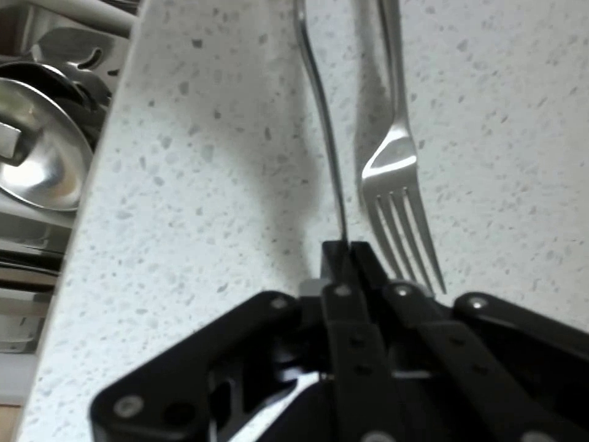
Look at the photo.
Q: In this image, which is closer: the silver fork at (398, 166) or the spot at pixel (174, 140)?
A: spot at pixel (174, 140)
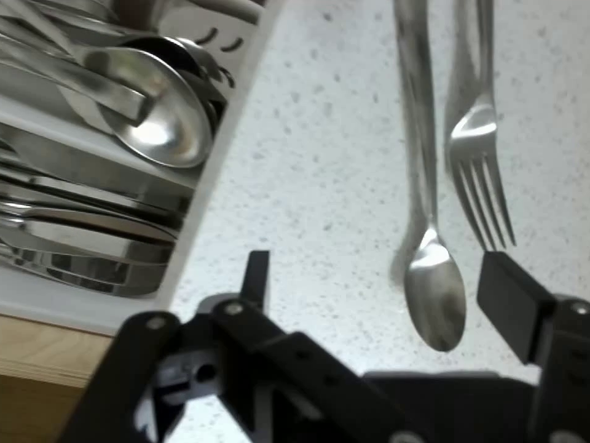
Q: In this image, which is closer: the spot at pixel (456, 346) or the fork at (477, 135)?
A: fork at (477, 135)
